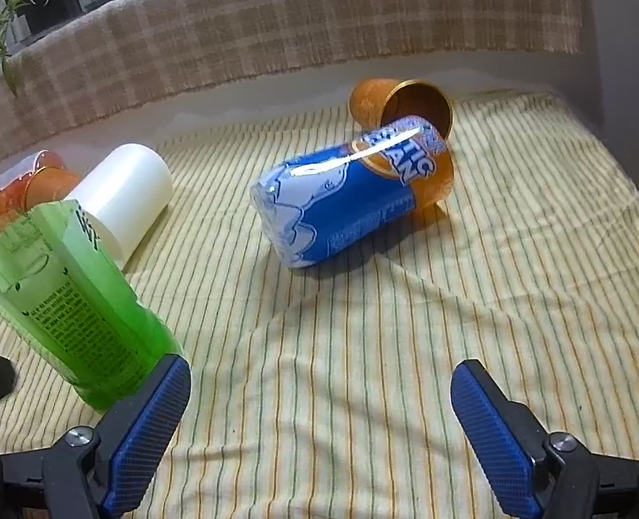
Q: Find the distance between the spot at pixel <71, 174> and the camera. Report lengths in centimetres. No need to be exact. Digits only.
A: 32
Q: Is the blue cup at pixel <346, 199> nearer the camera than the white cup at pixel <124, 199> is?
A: Yes
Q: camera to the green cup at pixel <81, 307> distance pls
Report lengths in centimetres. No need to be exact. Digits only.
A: 14
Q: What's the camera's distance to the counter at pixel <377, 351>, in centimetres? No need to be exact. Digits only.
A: 20
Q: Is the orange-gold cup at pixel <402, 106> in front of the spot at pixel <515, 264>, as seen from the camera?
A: No
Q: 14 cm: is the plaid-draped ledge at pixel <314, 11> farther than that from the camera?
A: Yes
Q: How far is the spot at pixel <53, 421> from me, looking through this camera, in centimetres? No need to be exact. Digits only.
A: 19
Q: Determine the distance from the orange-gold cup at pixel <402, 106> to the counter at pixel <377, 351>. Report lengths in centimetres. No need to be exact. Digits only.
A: 21
